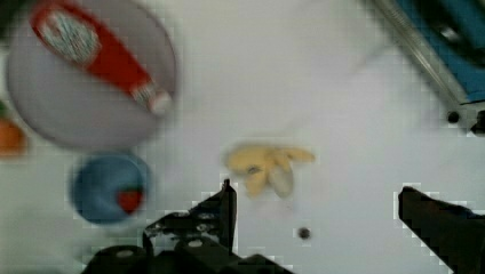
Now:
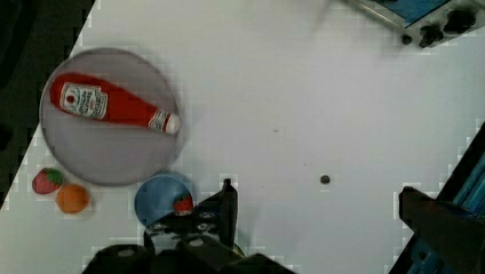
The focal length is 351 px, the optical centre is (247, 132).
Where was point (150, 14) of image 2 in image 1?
out of view
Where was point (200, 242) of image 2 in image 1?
on the gripper
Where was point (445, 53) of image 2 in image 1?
out of view
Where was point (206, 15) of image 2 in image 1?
out of view
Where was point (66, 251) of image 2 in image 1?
out of view
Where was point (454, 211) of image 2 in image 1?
on the gripper
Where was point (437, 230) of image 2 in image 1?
on the gripper
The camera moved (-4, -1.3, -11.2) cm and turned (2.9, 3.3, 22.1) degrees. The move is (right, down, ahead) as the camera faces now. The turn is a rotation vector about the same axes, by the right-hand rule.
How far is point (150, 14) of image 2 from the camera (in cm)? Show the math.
Match in image 1: out of view, so can't triangulate
Estimated depth: about 58.9 cm
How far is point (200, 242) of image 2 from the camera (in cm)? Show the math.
Match in image 1: it moves with the camera, so can't triangulate
Estimated depth: about 10.0 cm
